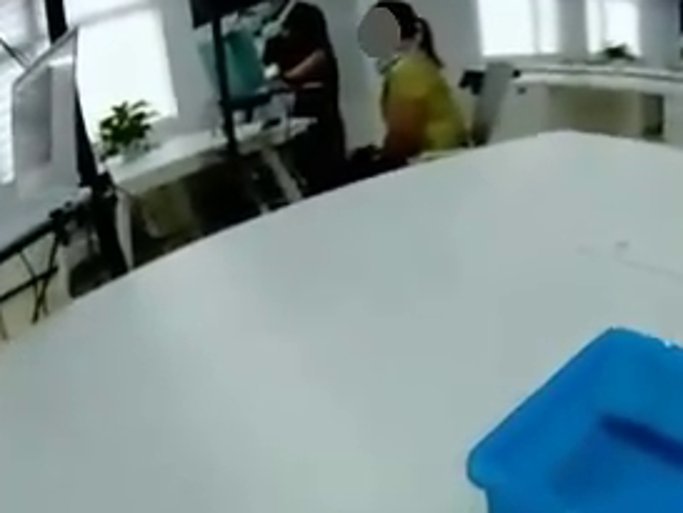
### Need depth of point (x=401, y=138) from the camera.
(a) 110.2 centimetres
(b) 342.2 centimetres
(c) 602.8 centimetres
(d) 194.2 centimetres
(d)

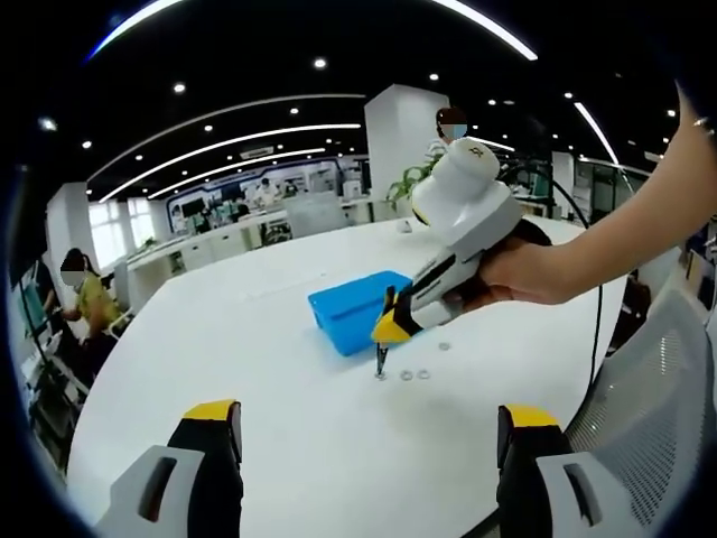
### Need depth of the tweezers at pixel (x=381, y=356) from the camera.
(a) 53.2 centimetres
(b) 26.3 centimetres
(b)

